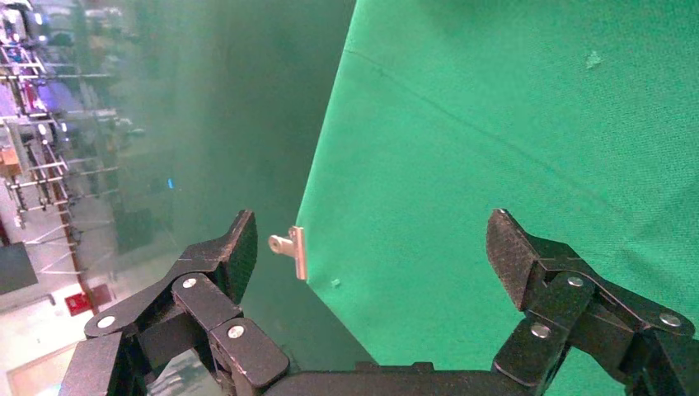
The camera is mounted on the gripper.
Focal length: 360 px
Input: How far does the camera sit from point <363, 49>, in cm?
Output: About 30.7cm from the camera.
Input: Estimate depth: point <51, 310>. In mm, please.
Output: Maybe 3653mm.
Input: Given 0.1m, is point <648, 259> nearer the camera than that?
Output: no
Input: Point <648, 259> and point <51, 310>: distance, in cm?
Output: I'd say 485.5cm.
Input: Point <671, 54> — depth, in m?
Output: About 0.181m.
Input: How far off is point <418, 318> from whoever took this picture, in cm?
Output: Somewhere near 36.2cm.
